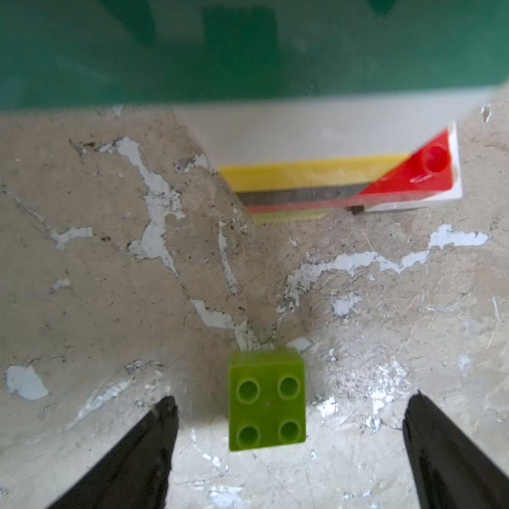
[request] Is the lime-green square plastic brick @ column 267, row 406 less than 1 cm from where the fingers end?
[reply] No
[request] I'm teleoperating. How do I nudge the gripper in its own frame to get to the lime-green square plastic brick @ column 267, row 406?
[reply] Left 1.2 cm, then down 2.0 cm, then forward 1.5 cm
